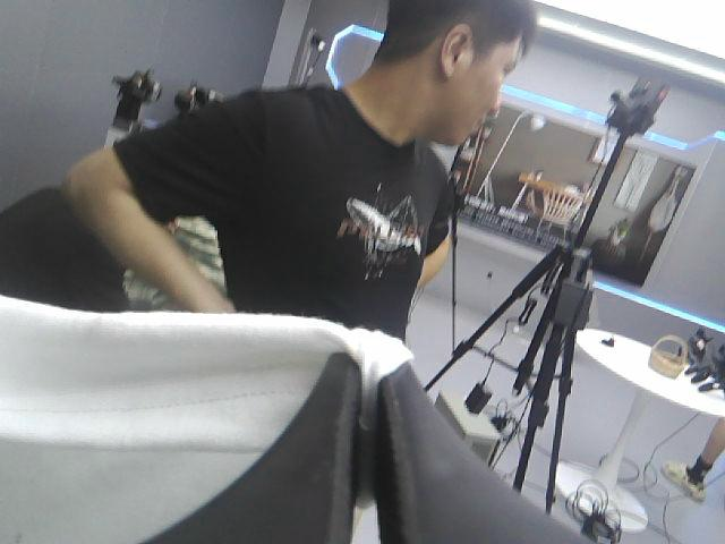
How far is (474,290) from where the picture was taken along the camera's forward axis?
3984 mm

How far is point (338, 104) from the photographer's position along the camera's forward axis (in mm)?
713

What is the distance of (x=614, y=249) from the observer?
3.673 metres

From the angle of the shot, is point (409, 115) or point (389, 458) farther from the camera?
point (409, 115)

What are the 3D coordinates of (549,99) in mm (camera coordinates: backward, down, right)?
(-3637, -947, 1218)

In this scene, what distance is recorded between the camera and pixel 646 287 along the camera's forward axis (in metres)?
3.670

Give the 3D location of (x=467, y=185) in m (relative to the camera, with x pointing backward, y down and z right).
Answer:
(-3.851, -0.416, 0.728)

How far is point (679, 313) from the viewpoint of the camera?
3.648 meters

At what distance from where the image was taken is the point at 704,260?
3.572m

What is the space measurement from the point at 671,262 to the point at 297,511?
13.349 feet

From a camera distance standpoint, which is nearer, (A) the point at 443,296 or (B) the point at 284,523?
(B) the point at 284,523

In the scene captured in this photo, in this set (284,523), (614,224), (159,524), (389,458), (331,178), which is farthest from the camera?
(614,224)

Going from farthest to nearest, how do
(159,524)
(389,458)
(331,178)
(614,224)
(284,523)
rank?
(614,224) → (331,178) → (159,524) → (389,458) → (284,523)

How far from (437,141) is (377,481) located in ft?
2.299

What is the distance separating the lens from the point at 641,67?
3499 mm

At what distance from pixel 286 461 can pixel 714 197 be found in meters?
4.075

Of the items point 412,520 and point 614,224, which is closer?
point 412,520

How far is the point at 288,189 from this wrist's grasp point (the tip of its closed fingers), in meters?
0.575

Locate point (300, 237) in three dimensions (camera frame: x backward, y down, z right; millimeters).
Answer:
(-700, -10, -76)

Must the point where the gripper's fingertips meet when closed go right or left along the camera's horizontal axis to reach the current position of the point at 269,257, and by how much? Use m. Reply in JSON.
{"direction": "left", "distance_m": 0.118}

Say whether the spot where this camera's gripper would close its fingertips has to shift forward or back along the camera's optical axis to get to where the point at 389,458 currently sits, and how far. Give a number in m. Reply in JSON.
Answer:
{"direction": "back", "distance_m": 0.038}

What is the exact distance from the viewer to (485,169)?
149.85 inches

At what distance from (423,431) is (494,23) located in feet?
2.228

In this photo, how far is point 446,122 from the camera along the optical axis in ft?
2.430

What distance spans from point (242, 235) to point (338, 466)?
0.642m

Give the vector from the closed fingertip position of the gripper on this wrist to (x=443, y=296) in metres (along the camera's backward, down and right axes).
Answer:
(-3.945, 0.336, 0.596)

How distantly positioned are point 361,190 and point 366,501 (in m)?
0.619
